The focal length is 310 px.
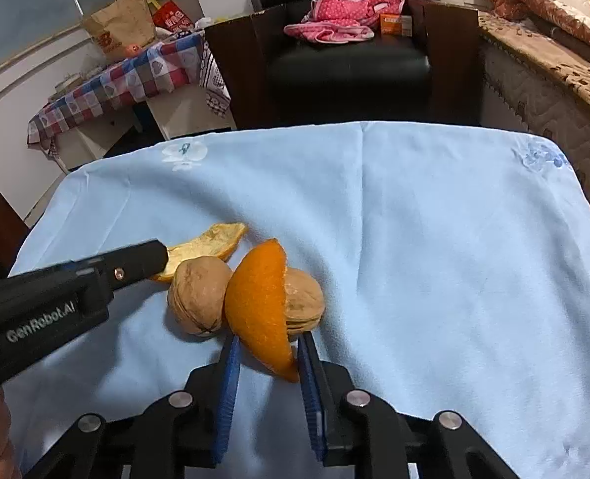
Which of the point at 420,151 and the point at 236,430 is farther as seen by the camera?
the point at 420,151

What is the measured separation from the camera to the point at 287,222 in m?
0.178

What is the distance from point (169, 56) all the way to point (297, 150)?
1.084 meters

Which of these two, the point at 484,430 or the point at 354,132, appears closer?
the point at 484,430

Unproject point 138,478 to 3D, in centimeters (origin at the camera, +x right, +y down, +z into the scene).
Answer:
(-3.1, 4.7, 4.1)

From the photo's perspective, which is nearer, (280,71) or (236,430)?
(236,430)

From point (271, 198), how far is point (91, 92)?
1431 mm

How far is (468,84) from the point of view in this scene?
80.5 cm

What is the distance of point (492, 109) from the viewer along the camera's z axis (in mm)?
770

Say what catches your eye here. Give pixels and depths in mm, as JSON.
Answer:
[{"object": "bright orange peel", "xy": [260, 306], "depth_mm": 115}, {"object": "walnut", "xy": [198, 306], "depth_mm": 127}]

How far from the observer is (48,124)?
1.201 m

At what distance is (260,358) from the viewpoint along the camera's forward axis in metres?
0.115

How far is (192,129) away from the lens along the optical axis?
1.276 meters

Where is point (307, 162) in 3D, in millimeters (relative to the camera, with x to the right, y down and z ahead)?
(10, -54, 212)

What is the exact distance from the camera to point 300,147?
0.222 metres

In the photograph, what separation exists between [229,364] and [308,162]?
157mm

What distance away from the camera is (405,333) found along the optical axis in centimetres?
12.7

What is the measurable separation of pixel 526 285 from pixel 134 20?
5.916 feet
